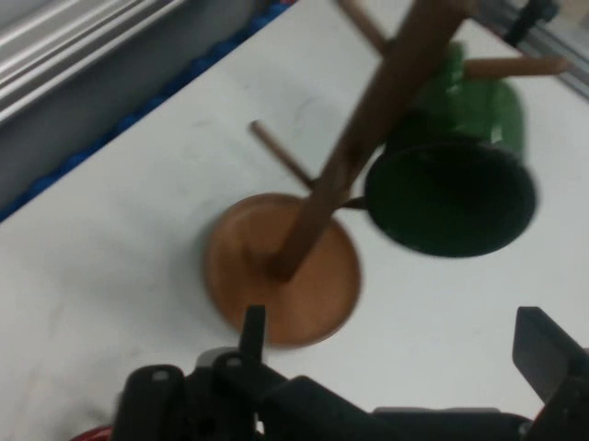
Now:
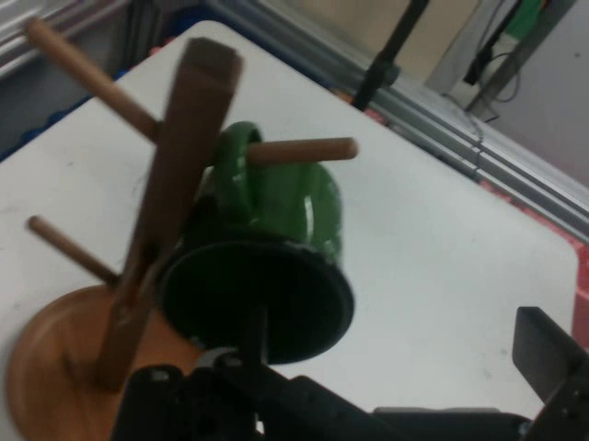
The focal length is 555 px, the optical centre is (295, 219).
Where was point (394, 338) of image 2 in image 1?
[532, 271]
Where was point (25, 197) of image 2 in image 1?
[210, 114]
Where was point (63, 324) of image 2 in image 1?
[244, 223]
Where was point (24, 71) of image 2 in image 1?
[196, 2]
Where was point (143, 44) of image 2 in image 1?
out of view
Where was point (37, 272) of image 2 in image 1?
[221, 178]
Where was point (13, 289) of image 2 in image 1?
[203, 190]
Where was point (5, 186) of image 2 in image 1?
[194, 104]
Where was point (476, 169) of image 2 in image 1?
out of view
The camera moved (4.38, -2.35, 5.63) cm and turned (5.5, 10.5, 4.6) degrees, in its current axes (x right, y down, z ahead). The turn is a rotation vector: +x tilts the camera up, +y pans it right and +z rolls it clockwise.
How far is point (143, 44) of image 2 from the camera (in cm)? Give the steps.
In image 1: out of view, so can't triangulate
Estimated depth ≈ 110.6 cm
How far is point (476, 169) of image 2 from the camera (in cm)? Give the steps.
In image 1: out of view, so can't triangulate
Estimated depth ≈ 93.4 cm
